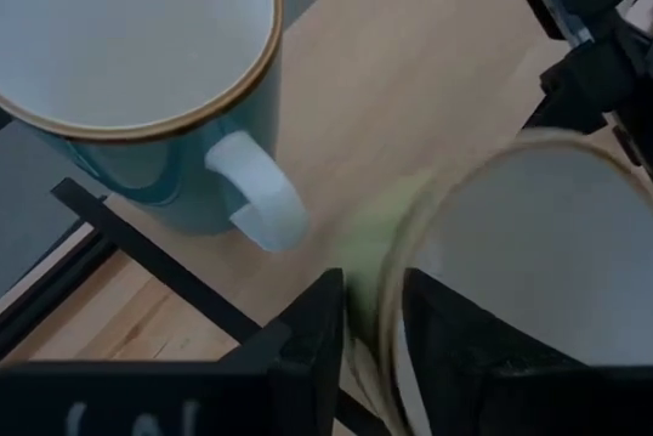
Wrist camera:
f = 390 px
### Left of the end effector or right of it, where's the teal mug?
left

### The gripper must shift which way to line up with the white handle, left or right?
left

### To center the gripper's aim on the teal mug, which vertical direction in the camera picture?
up

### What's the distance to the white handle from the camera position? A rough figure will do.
approx. 13 centimeters

